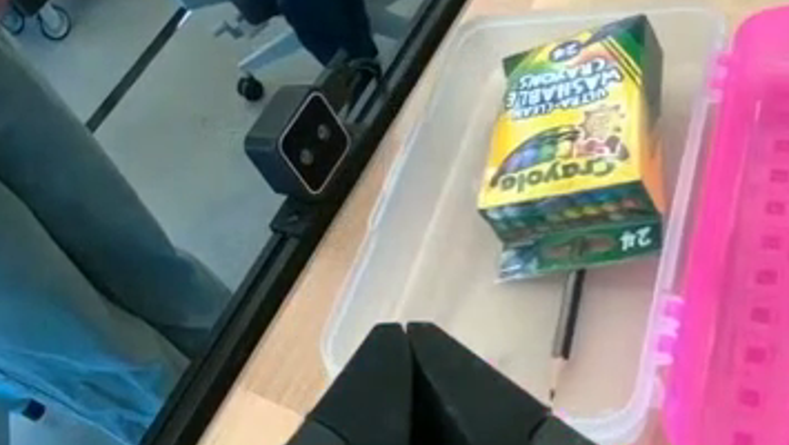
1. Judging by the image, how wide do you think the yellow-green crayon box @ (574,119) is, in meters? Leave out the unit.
0.070
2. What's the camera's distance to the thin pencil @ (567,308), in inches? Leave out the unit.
11.9
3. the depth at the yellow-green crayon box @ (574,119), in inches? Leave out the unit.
12.3
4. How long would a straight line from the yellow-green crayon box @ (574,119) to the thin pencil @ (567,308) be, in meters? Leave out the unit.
0.082
